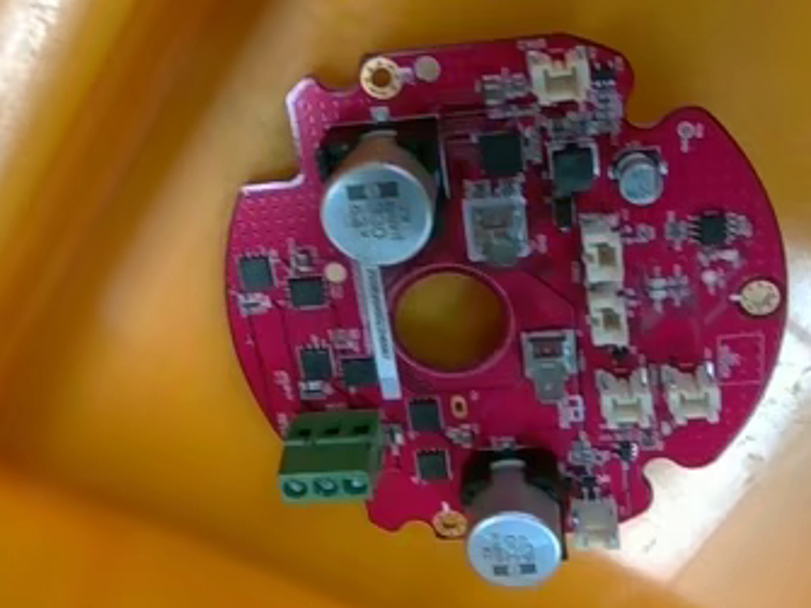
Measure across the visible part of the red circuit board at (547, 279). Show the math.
Real size ≈ 9.0 cm
Endpoints: (229, 293), (785, 270)
Size in pixels = √((785 - 229)² + (293 - 270)²) = 556 px
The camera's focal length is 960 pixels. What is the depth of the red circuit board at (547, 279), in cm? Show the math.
Distance from the camera = focal length × real size / size in pixels = 960 × 9.0 / 556 = 15.5 cm
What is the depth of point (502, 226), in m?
0.147
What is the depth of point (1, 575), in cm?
15.5
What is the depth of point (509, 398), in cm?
16.3
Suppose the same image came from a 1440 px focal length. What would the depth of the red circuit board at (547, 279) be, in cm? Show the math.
Distance from the camera = focal length × real size / size in pixels = 1440 × 9.0 / 556 = 23.3 cm
